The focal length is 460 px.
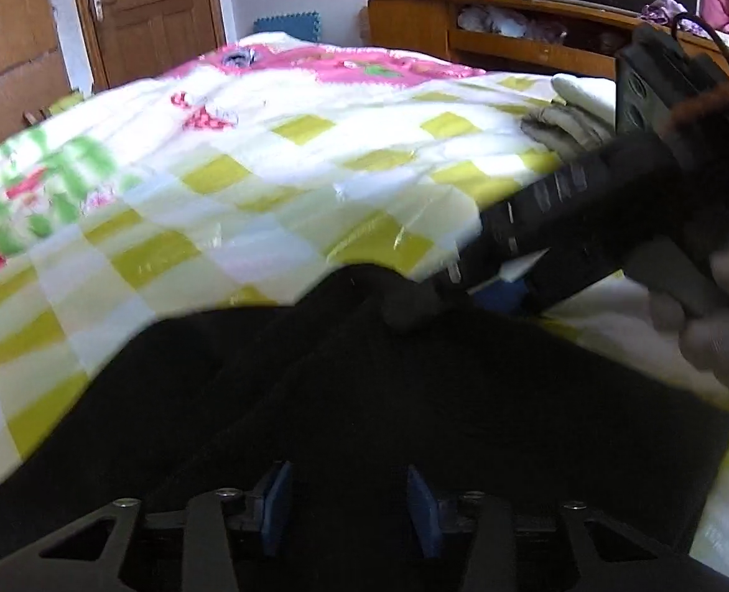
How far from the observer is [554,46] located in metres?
1.09

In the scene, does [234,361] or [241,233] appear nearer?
[234,361]

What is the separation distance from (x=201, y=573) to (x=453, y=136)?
0.47m

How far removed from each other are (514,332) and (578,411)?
4.5 cm

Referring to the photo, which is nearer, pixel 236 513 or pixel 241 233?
pixel 236 513

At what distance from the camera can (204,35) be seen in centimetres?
248.6

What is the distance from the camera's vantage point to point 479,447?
153 millimetres

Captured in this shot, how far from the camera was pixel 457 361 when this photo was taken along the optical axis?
0.599 feet

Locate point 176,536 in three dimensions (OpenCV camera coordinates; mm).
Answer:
(-39, 49, 80)

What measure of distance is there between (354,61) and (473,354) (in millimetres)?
873

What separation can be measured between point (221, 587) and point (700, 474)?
16.1cm

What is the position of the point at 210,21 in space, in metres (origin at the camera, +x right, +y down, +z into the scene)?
(-0.945, -1.800, 2.472)

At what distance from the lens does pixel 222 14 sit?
251.5cm

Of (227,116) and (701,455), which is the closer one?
(701,455)

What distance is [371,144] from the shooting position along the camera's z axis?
1.456 feet

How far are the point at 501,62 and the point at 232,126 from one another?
3.480ft

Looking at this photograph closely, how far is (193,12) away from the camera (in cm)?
234.5

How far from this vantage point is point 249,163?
0.43m

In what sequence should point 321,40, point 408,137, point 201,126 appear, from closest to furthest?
point 408,137 < point 201,126 < point 321,40

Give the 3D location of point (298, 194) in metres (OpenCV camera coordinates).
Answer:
(-0.053, -0.084, 0.370)

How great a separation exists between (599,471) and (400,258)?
183mm

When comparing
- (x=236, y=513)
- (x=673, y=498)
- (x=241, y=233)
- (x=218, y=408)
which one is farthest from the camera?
(x=241, y=233)

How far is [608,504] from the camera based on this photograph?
0.418 feet
